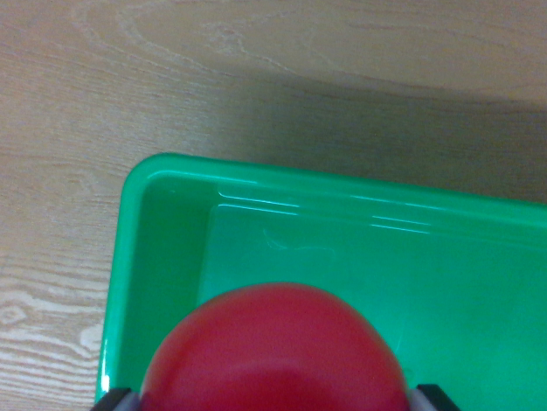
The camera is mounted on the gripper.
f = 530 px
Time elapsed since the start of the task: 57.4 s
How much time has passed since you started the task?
57.4 s
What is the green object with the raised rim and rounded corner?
A plastic bin or tray
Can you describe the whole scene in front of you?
A green plastic tray sits on a surface with a wood-grain pattern. A smooth, rounded red object is close to the camera at the bottom, in front of the tray, with dark gripper tips on either side of it. Nothing else can be seen in the visible part of the tray.
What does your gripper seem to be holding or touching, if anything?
It seems to be holding a smooth, rounded red object between its fingers.
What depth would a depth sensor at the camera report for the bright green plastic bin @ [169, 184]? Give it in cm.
around 30.6 cm
